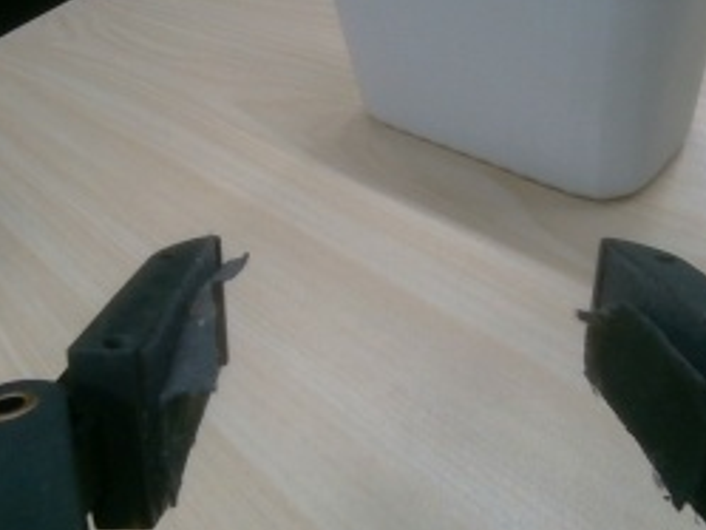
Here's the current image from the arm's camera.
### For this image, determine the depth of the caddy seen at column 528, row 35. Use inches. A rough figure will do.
8

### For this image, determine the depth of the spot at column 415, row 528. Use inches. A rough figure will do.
7

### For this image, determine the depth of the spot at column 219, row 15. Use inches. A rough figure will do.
17

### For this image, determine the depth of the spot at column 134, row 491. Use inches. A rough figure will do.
3

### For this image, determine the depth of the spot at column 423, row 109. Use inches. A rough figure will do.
10

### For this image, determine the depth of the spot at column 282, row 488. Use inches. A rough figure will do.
7

